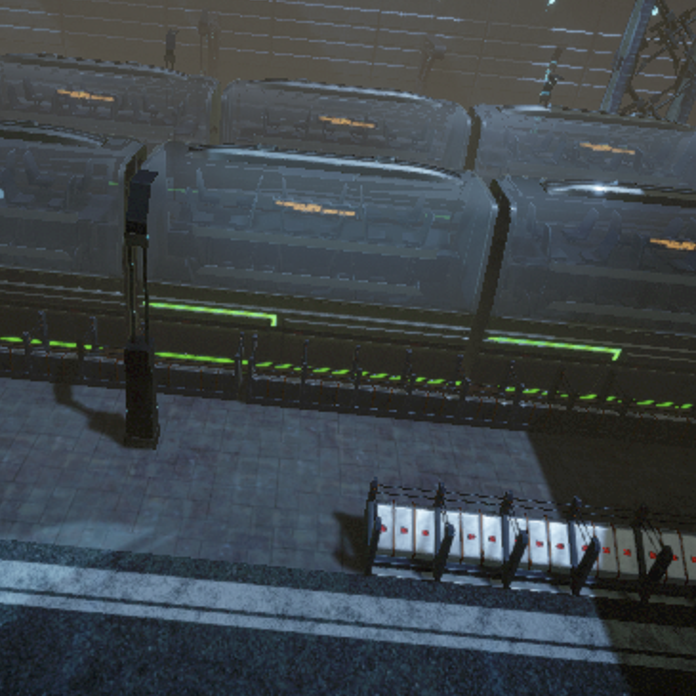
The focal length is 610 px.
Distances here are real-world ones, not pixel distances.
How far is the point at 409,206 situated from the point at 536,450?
362 inches

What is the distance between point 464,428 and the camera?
1472 centimetres

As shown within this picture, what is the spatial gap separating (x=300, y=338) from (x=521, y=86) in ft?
88.4

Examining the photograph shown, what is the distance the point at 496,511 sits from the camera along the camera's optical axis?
1295cm

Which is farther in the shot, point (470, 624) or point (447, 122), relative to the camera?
point (447, 122)

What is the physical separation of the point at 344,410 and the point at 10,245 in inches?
349

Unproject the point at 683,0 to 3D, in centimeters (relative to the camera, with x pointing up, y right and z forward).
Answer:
(1893, 1812, 3226)

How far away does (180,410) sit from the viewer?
13721 millimetres

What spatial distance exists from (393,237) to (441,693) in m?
9.36

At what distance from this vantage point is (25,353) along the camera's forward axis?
13.3 metres

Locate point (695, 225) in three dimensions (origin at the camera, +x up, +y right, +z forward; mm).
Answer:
(3147, 8508, 15648)

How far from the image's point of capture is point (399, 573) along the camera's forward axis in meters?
11.5

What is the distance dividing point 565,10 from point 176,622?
115 feet

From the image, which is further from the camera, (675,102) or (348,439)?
(675,102)

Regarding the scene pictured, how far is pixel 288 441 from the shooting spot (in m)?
13.5

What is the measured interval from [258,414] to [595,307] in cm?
827

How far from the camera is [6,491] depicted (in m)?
11.4

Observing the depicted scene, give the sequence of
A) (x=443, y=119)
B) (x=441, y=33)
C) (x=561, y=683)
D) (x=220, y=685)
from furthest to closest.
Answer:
(x=443, y=119) > (x=441, y=33) > (x=561, y=683) > (x=220, y=685)

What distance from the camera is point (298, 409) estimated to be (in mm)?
14358

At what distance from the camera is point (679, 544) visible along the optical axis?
12.2 m

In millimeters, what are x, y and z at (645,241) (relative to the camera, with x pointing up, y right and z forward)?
(2477, 6522, 13966)

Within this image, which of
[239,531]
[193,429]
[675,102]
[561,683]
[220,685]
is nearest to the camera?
[220,685]

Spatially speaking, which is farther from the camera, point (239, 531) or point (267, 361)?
point (267, 361)
